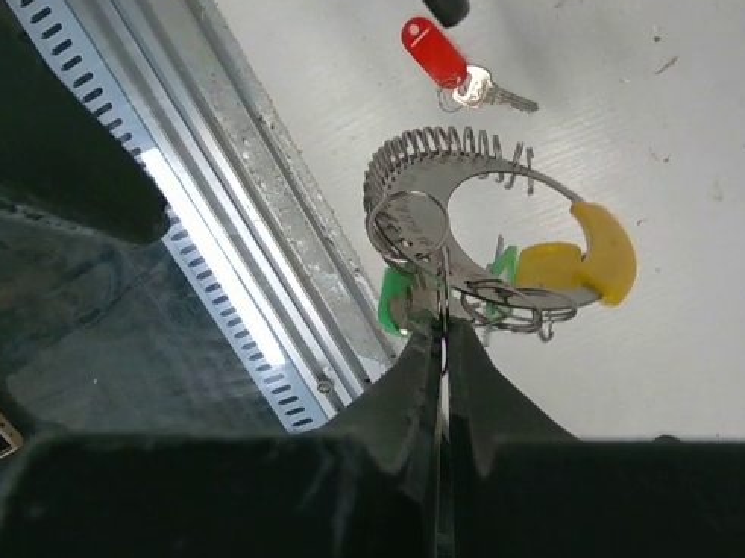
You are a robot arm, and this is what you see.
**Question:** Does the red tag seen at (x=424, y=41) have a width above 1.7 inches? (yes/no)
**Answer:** no

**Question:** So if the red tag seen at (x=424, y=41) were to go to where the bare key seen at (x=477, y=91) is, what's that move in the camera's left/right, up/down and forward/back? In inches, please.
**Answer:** right 1.3 inches; down 1.1 inches; forward 0.4 inches

